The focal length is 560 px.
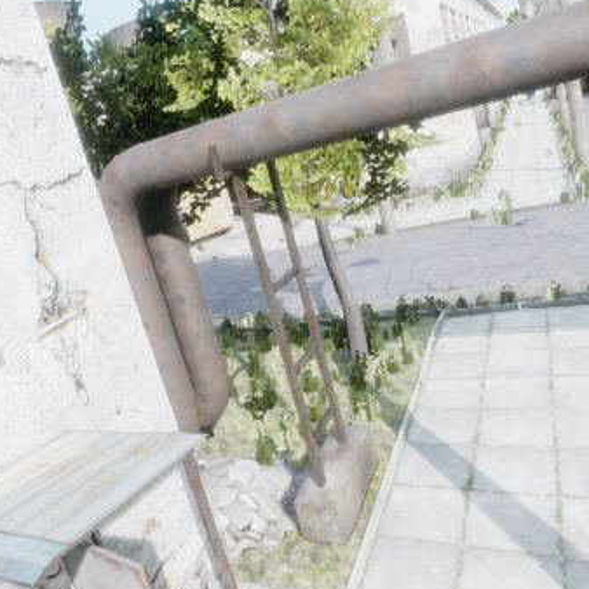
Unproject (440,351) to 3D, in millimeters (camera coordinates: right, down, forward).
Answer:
(2798, 1109, 11716)

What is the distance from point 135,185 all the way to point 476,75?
3.79m

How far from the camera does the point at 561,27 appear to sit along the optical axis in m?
4.61

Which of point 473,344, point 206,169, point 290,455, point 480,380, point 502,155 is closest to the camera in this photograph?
point 206,169

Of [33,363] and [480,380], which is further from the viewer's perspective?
[480,380]

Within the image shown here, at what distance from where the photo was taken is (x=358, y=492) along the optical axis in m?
7.81

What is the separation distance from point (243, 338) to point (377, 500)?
7578 mm

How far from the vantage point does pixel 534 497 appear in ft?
24.4

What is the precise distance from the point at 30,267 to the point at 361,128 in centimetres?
339

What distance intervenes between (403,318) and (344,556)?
7187 mm

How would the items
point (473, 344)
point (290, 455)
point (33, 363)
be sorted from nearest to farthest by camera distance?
point (33, 363) < point (290, 455) < point (473, 344)

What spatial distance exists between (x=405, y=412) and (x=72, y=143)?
22.8ft

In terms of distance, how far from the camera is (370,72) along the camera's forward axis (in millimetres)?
5278

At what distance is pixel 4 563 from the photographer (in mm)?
2991

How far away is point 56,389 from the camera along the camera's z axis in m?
5.04

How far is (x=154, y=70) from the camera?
10.1 metres

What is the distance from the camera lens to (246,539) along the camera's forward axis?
7508 millimetres

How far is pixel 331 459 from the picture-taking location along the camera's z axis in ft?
26.2

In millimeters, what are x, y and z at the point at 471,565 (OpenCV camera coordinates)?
(1893, 2990, 6623)

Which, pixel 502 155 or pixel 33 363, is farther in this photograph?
pixel 502 155

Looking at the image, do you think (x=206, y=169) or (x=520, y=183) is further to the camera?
(x=520, y=183)

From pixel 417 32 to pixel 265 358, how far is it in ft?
59.1

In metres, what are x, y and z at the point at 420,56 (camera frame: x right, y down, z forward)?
(1.08, -2.11, 5.09)
